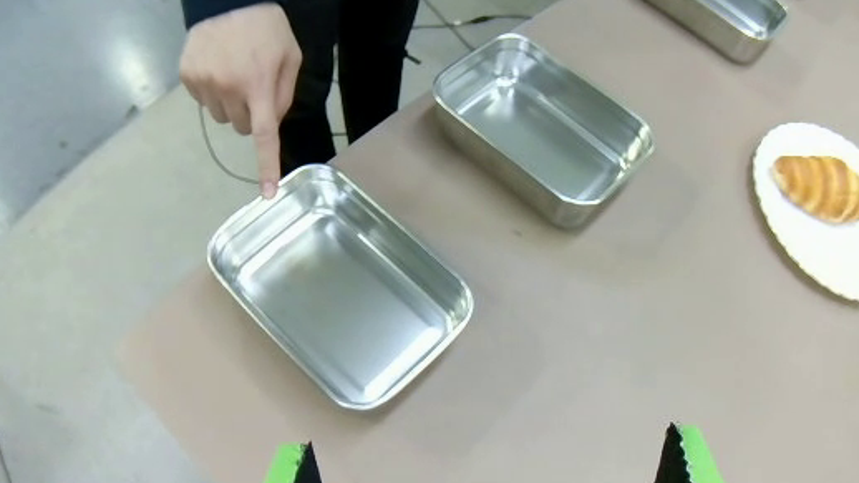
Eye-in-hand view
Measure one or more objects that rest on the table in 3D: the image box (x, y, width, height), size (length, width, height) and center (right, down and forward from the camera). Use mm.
1. rectangular metal tray: [207, 166, 266, 244]; [178, 126, 48]; [-71, 33, 460] mm
2. rectangular metal tray: [434, 35, 219, 192]; [186, 143, 54]; [98, -104, 542] mm

